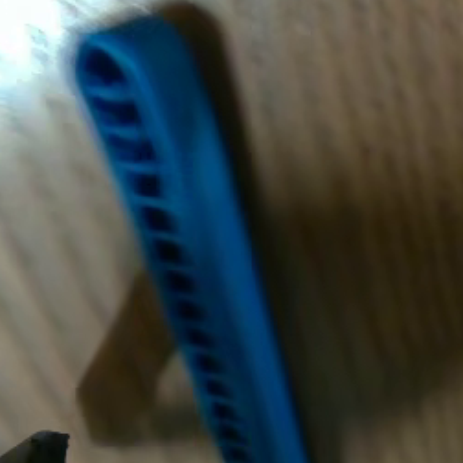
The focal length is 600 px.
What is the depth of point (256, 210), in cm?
7.7
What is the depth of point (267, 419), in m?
0.086
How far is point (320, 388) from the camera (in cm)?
9.3
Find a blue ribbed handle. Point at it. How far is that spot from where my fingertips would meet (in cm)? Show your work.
Where the fingertips would meet: pixel (249, 460), depth ≈ 9.5 cm
Blue ribbed handle: pixel (138, 81), depth ≈ 5.9 cm
Ahead = object depth − fingertip depth = 5.9 − 9.5 = -3.6 cm
Right of the fingertips ≈ -1.1 cm
Down from the fingertips ≈ -5.0 cm
Total distance = √(ahead² + right² + down²) = √((-3.6)² + (-1.1)² + (-5.0)²) = 6.3 cm
